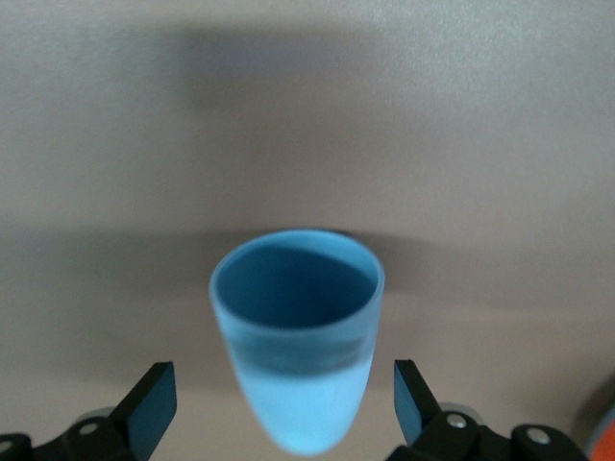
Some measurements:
Question: Quick one: is the light-blue cup near x=295, y=295 under 4 centimeters wide?
Answer: no

Question: Quick question, how long is the light-blue cup near x=295, y=295?
Answer: 11.4 centimeters

